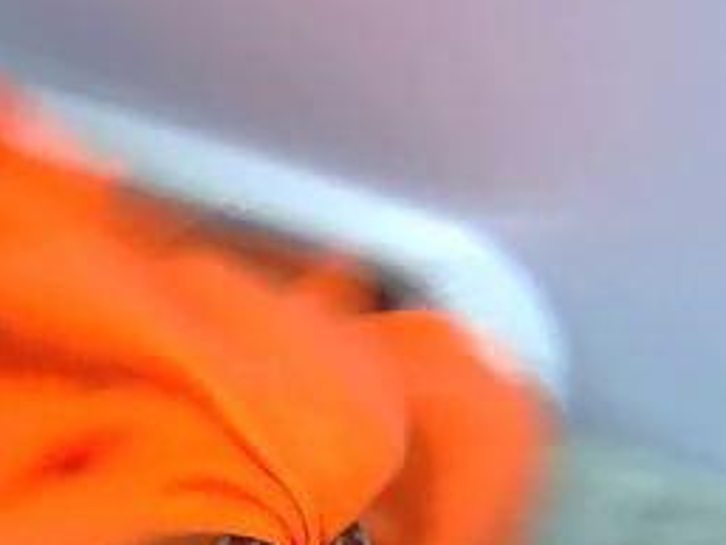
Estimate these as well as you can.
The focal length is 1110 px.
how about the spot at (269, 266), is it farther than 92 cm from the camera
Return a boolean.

false

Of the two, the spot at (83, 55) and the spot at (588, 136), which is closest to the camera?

spot at (588, 136)

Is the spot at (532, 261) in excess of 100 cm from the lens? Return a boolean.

false

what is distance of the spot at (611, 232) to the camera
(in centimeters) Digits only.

40.3

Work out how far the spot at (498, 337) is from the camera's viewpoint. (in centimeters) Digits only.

45.2

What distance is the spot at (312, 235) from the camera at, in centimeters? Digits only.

46.4

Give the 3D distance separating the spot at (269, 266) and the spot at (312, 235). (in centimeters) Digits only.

2.2

